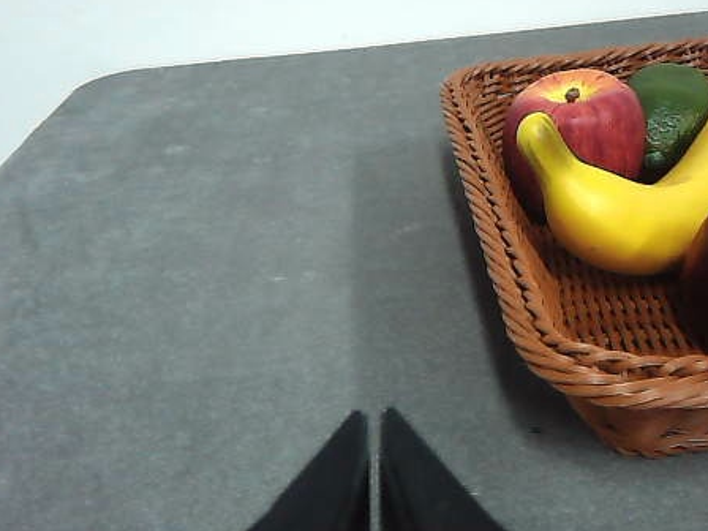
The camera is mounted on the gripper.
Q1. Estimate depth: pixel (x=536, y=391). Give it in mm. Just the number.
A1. 287

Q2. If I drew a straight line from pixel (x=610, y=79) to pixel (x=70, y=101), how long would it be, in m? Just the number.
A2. 0.50

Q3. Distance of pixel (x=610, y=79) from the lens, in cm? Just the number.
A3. 35

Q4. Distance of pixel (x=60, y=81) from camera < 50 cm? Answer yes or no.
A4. no

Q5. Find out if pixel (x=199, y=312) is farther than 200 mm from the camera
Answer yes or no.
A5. yes

